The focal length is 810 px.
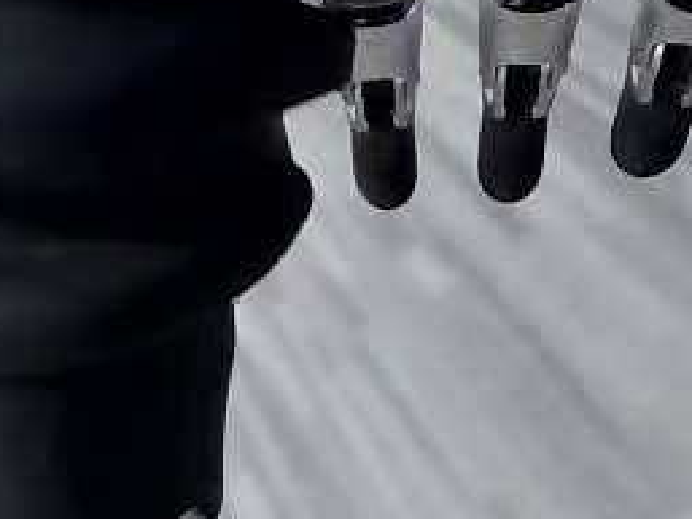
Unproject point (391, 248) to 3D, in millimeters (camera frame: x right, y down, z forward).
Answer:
(53, -11, 920)

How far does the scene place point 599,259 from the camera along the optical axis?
0.729 metres

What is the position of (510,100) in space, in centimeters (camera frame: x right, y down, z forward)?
(3.6, -3.4, 18.1)

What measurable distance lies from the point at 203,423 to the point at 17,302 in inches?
0.75

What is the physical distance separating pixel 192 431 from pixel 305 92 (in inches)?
1.07

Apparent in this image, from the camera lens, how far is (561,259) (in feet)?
2.482

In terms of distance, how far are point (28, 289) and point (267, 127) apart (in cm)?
2.0

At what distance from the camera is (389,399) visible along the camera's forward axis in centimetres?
88.5

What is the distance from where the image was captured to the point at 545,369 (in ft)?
2.449

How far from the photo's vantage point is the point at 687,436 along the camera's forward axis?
63.3cm

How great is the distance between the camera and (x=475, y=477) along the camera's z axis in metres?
0.783

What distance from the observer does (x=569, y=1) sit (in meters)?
0.157

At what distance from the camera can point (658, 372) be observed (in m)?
0.663

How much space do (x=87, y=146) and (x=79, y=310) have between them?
0.035 feet

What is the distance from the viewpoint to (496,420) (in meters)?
0.776

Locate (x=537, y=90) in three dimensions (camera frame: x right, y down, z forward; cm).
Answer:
(4.1, -3.5, 17.7)
